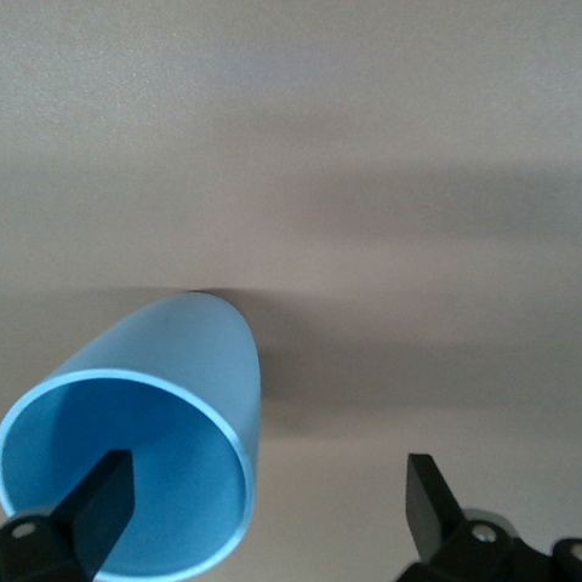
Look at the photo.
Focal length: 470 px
Query: In this picture, the light-blue cup is left of the gripper or right?
Result: Left.
Query: How far should the end effector advance along its axis to be level with the light-blue cup?
Result: 0.053m.
